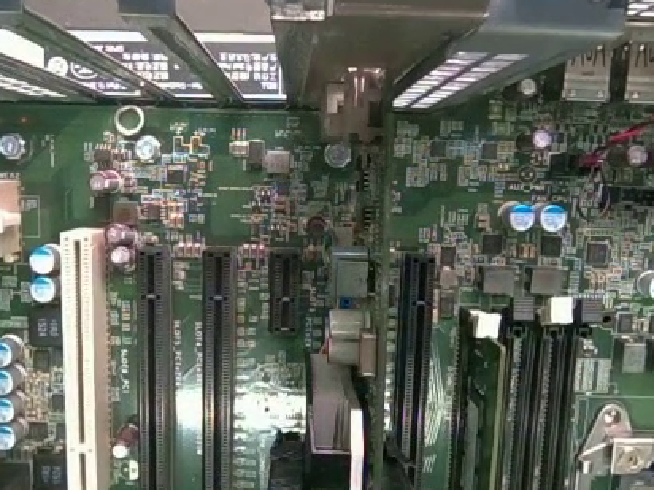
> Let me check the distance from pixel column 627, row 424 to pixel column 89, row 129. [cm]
I'd say 20 centimeters.
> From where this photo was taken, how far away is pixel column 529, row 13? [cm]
That's 8 centimeters.
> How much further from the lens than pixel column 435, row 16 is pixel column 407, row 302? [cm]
Roughly 11 centimeters farther from the camera.
